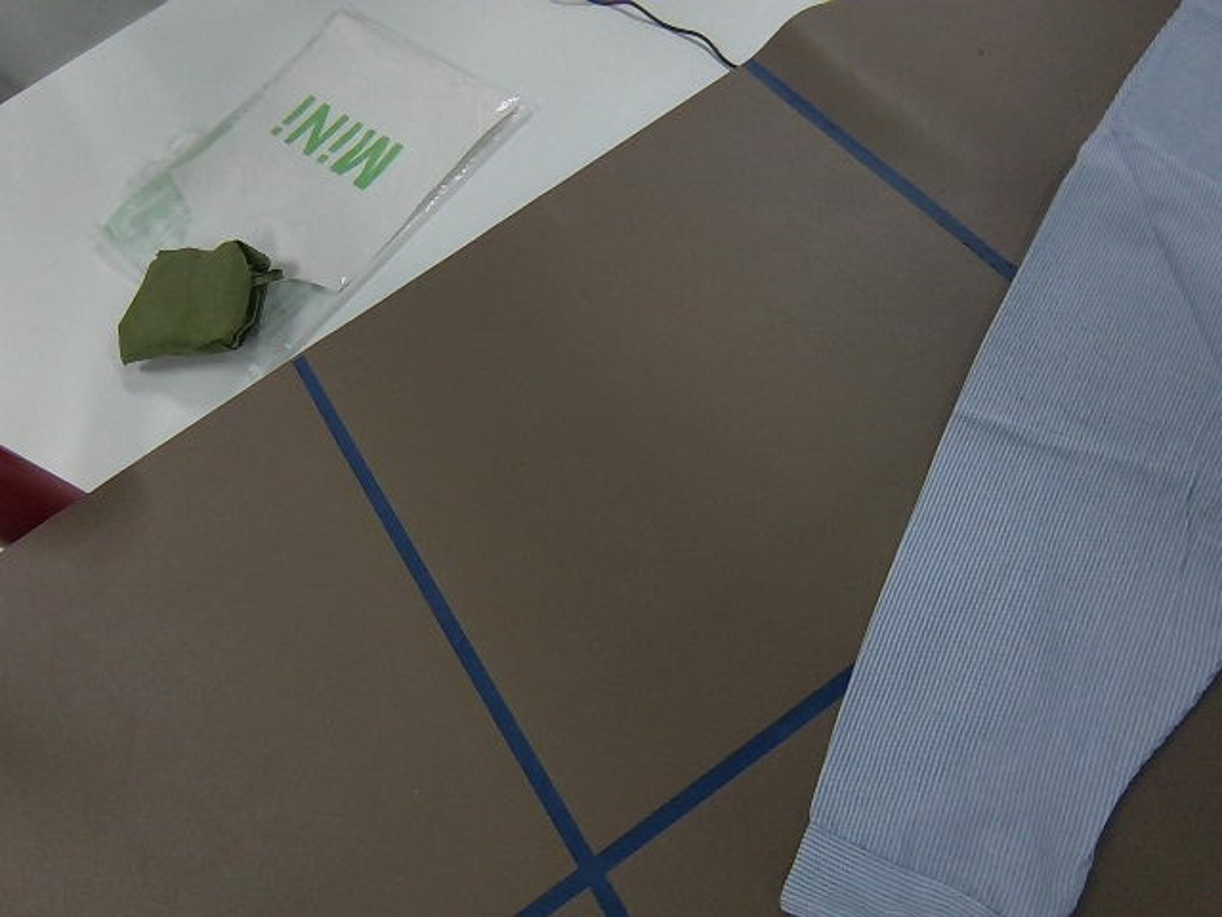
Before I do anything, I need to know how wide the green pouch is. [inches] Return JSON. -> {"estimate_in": 5.1}
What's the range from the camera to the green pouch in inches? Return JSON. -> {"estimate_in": 30.1}
